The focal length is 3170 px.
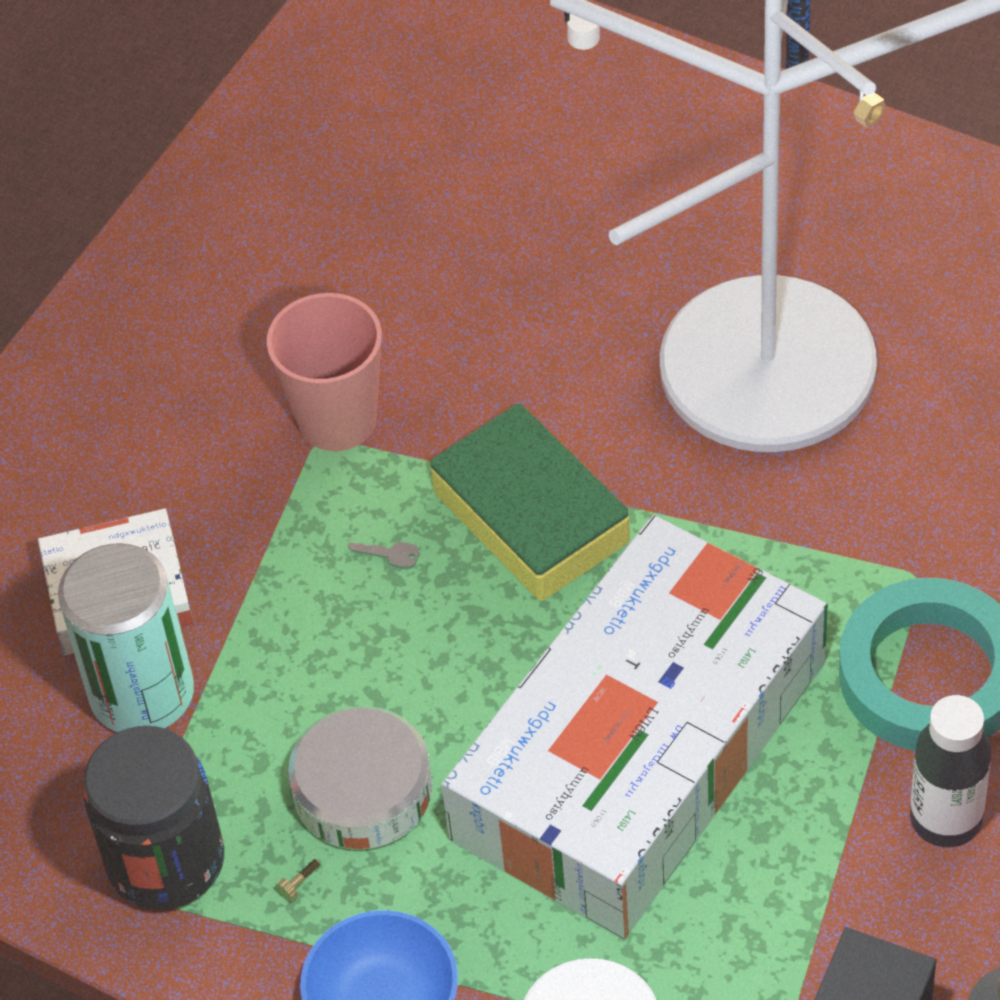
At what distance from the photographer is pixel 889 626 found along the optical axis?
6.465 ft

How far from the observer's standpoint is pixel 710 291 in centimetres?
213.4

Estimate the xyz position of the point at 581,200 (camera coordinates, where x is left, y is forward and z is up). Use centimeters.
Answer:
(-5.7, 220.7, 20.9)

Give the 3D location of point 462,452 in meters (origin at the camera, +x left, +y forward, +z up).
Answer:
(0.024, 2.039, 0.031)

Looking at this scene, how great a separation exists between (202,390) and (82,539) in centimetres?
15.6

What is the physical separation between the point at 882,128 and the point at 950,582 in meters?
0.406

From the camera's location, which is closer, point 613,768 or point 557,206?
point 613,768

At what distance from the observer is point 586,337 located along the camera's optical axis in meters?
2.135

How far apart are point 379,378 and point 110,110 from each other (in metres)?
1.106

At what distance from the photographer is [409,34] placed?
2311 millimetres

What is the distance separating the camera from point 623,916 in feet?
6.041

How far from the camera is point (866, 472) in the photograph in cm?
205.5

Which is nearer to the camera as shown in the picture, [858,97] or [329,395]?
[329,395]

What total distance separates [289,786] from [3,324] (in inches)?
45.40

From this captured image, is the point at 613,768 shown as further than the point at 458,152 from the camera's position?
No

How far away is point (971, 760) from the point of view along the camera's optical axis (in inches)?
71.72

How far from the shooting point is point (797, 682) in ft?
6.349
